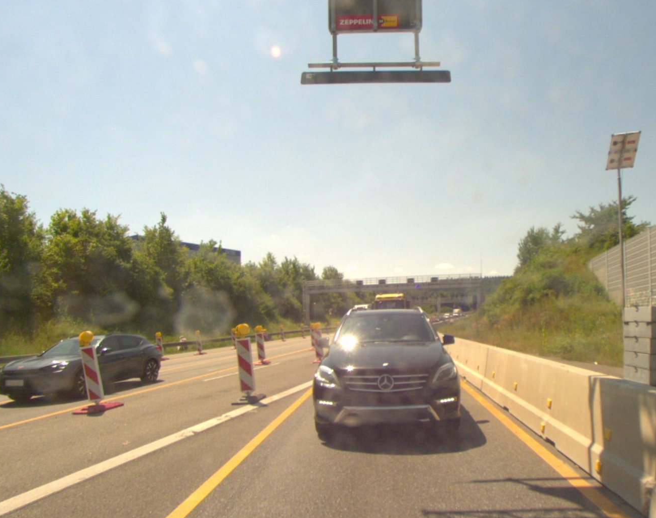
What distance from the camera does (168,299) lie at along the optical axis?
44.0m

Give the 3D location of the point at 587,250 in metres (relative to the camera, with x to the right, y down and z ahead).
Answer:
(24.28, -0.77, 40.95)

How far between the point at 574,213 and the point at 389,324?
147 feet

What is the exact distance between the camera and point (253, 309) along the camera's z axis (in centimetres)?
6047

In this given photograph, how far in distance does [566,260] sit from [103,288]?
3771cm

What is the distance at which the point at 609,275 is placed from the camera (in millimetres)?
30076

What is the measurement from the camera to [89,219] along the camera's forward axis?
4309 centimetres

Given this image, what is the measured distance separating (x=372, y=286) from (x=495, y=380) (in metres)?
61.2

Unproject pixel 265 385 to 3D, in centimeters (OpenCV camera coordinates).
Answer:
(-161, 342, 1223)

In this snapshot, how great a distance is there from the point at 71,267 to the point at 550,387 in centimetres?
3956

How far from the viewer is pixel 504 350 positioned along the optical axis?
840 inches

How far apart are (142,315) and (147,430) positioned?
36.7m

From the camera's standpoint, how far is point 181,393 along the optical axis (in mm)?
11863

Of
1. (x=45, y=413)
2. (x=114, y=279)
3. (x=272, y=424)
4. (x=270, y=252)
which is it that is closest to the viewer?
(x=272, y=424)

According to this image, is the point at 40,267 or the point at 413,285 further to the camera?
the point at 413,285

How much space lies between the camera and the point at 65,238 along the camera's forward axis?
38591mm

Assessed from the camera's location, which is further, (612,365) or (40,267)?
(40,267)

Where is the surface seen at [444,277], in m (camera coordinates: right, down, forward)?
(16.95, 2.81, 64.59)

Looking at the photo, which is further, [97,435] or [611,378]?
[611,378]

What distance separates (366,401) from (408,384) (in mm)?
567

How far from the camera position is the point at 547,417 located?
5041mm

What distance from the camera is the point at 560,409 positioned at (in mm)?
4748

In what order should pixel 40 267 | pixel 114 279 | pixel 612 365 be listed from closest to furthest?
pixel 612 365 < pixel 40 267 < pixel 114 279
